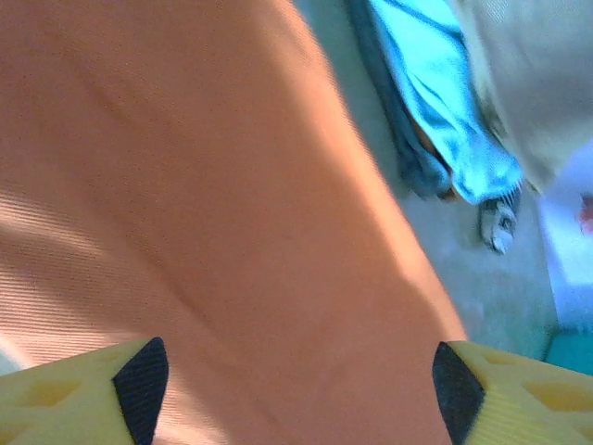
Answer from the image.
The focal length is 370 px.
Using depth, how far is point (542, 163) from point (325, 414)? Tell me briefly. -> 224 millimeters
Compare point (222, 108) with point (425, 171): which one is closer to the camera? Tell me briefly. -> Should be point (222, 108).
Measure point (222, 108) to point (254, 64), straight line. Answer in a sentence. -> My estimate is 35 millimeters.
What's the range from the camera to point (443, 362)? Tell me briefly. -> Depth: 89 millimeters.
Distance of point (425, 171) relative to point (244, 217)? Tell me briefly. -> Approximately 166 millimeters.
